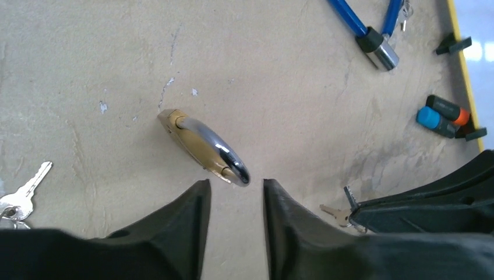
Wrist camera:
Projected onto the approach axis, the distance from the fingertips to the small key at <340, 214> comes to 66 mm.
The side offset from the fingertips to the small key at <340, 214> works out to 122 mm right.
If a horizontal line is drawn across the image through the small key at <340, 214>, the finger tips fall above it.
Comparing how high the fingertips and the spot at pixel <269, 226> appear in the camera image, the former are higher.
